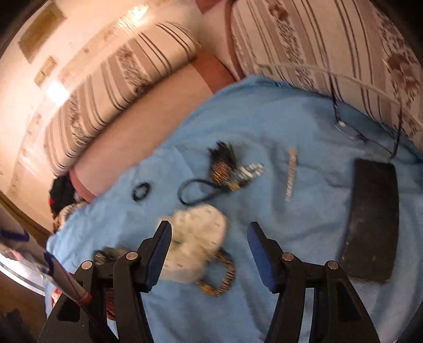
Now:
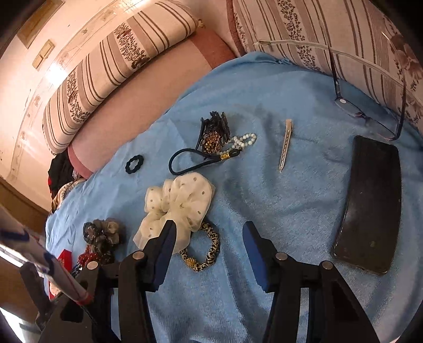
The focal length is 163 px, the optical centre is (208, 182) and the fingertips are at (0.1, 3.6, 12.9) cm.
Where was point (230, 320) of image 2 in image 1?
[248, 338]
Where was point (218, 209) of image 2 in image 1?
[232, 239]
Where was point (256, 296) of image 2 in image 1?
[270, 313]
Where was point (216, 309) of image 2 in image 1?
[233, 330]
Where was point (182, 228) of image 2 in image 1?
[196, 256]
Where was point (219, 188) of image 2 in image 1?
[231, 219]
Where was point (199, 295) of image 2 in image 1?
[216, 318]
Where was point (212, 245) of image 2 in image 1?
[227, 273]
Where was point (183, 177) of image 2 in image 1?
[196, 209]
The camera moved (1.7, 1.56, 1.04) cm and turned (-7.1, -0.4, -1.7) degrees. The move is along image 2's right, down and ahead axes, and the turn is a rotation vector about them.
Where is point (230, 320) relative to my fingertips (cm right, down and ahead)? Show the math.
In image 1: (248, 338)
Lens distortion: too large to triangulate
Estimated depth ≈ 12.1 cm
Right of the camera ≈ 2.3 cm
Down from the camera ≈ 14.3 cm
Offset = (right, down, depth) − fingertips = (2.3, 14.3, 12.1) − (0.1, 3.6, 12.9) = (2.2, 10.7, -0.8) cm
Between the fingers? no
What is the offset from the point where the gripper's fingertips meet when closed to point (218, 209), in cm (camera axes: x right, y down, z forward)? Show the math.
In image 1: (232, 239)
Lens distortion: small
Corrected for the turn = (232, 239) rotated by (7.1, 0.4, 1.7) degrees = (231, 218)
Disparity in x = 231 − 218 = 13 px
Pixels from centre = 231 − 208 = 23 px
Depth = (focal length × move right − pixels from centre × move ahead) / disparity = (163 × 1.7 − 23 × 1.04) / 13 = (277.1 − 23.92) / 13 = 253.18 / 13 = 19.5 cm
Right of the camera = (x − centre x) × depth / focal length = (218 − 208) × 19.5 / 163 = 1.2 cm
Down from the camera = (y − centre y) × depth / focal length = (209 − 182) × 19.5 / 163 = 3.2 cm
Offset = (right, down, depth) − fingertips = (1.2, 3.2, 19.5) − (0.1, 3.6, 12.9) = (1.1, -0.4, 6.6) cm
Between the fingers? no
